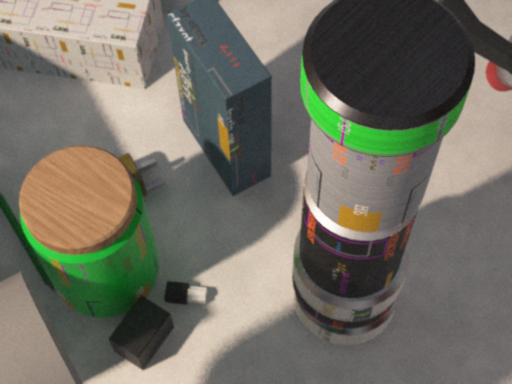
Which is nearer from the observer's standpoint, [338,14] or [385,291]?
[338,14]

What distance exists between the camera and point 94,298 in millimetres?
735

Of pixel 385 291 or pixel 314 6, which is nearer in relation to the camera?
pixel 385 291

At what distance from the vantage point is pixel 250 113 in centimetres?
72.5

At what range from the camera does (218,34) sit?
0.715m

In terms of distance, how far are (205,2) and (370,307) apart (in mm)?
264

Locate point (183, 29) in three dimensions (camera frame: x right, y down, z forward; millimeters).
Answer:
(-55, -123, 717)

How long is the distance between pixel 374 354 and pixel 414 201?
0.800 ft

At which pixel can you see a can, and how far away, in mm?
(386,74), 456 mm

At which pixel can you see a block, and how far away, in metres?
(142, 332), 0.739 metres

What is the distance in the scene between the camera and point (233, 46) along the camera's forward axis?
27.94 inches

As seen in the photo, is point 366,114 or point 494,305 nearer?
point 366,114

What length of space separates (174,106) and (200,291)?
19.0cm

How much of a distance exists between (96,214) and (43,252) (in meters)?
0.048

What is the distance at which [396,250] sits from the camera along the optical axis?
61.5cm

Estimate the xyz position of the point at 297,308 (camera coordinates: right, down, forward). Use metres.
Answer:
(0.033, 0.094, 0.766)

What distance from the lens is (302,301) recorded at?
73.3 cm

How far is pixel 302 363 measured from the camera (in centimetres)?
76.2

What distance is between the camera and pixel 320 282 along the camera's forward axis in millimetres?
665
